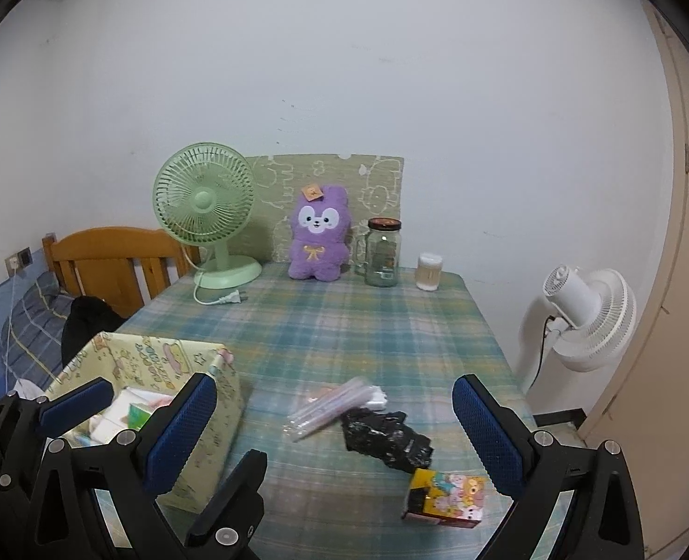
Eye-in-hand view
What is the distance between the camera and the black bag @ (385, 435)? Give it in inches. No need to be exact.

~10 in

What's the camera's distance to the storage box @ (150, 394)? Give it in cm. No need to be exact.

~29 cm

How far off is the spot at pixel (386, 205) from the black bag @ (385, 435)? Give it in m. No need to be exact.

~0.55 m

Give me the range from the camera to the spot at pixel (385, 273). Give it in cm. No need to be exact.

~62 cm

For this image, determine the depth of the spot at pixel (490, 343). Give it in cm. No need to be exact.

~44 cm

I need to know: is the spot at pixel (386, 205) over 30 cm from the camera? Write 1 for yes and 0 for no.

1

